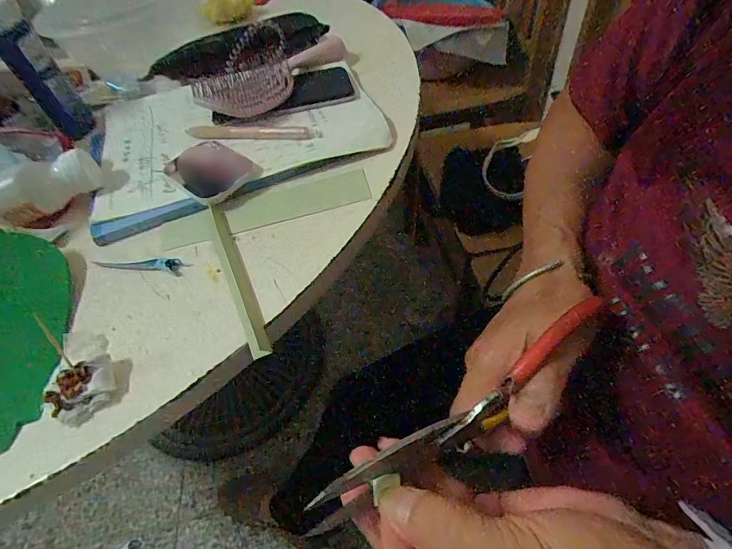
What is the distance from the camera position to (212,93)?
1.345 ft

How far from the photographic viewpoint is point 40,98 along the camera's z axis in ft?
1.411

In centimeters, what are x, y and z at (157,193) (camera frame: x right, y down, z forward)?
(-19.5, -7.6, 37.4)

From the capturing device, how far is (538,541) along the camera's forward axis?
0.517 ft

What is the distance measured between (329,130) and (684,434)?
1.215ft

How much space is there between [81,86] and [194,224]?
0.331 m

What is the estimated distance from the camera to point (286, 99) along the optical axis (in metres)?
0.439

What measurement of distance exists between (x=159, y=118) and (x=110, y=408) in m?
0.344

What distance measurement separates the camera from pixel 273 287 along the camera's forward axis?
30.9 centimetres

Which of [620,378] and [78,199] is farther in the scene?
[78,199]

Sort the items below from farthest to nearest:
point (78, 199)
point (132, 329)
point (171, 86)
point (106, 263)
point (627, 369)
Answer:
point (171, 86) → point (78, 199) → point (106, 263) → point (132, 329) → point (627, 369)

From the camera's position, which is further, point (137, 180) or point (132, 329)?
point (137, 180)

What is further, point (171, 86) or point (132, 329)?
point (171, 86)

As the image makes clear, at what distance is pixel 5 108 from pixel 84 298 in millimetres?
269

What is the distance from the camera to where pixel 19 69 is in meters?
0.407

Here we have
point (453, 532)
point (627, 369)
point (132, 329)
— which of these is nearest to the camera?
point (453, 532)

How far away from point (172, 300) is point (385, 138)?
9.82 inches

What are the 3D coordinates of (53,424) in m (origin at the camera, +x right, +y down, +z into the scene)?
(-0.199, 0.095, 0.254)

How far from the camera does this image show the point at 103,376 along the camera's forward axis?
0.847 ft

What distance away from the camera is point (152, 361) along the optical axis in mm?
280

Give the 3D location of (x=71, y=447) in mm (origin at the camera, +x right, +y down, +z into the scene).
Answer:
(-183, 107, 247)

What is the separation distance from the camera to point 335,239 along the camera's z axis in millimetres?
331

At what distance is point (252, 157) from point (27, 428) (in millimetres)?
272
